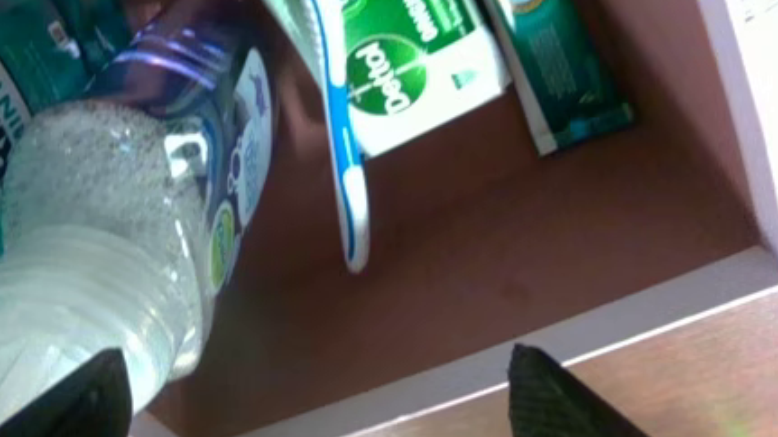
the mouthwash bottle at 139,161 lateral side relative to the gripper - Left
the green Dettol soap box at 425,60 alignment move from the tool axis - Right: 3.6 centimetres / up: 2.6 centimetres
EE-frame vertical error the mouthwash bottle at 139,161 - Up: 2.2 centimetres
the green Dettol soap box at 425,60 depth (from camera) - 18.1 centimetres
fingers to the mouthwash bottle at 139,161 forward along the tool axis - 3.8 centimetres
